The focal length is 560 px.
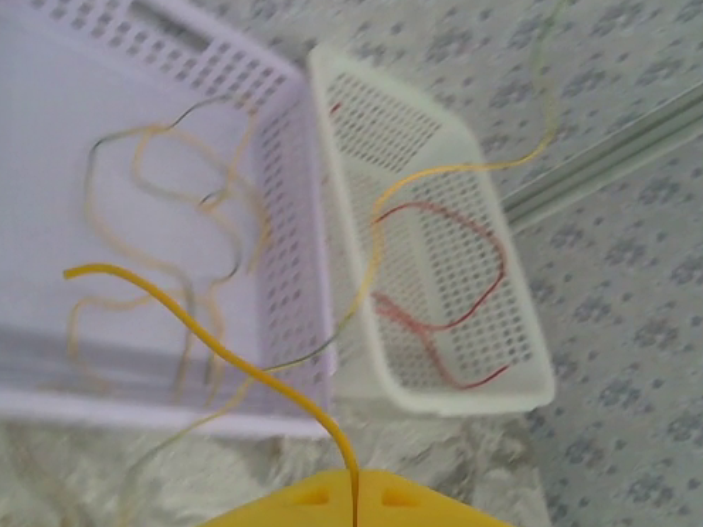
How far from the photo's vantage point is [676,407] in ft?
2.08

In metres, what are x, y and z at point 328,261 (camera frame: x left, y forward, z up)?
(0.019, 0.443, 0.001)

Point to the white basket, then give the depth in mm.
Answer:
(516, 380), 567 mm

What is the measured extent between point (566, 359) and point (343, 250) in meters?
0.45

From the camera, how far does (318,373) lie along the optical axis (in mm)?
393

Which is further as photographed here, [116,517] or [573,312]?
[573,312]

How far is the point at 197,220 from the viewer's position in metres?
0.47

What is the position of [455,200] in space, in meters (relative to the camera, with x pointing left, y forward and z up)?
(-0.124, 0.671, 0.075)

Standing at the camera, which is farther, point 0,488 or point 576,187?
point 576,187

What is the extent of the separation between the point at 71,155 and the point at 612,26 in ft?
1.77

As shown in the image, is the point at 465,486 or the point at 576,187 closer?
the point at 465,486

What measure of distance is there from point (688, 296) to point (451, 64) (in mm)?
391

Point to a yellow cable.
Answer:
(217, 349)

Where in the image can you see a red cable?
(474,309)

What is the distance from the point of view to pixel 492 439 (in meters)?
0.63

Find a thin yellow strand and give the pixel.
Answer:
(452,169)

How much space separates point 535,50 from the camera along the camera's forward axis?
0.61 metres

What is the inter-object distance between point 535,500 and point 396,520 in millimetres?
647

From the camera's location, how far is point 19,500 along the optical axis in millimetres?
297

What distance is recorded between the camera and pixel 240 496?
387 millimetres

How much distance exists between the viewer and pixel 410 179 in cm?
69.6
